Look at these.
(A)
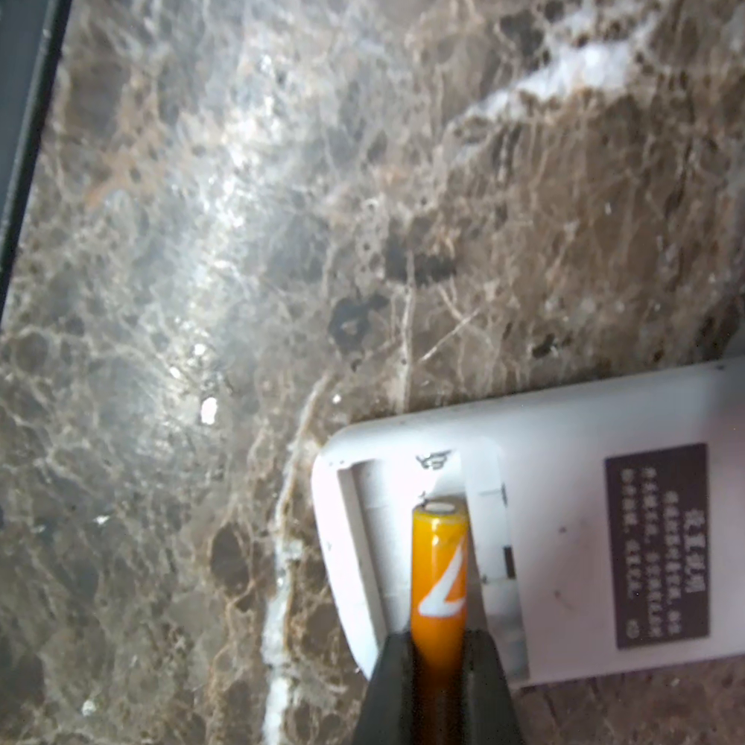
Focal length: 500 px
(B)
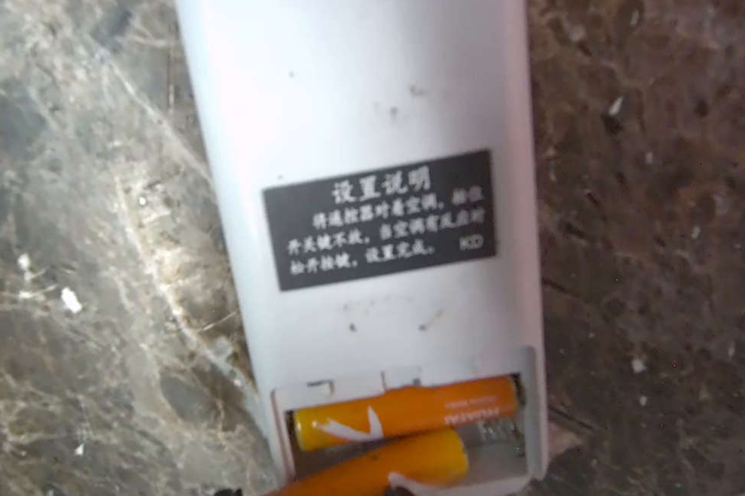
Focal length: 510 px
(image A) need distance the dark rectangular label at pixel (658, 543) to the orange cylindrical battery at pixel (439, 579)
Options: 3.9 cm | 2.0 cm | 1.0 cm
3.9 cm
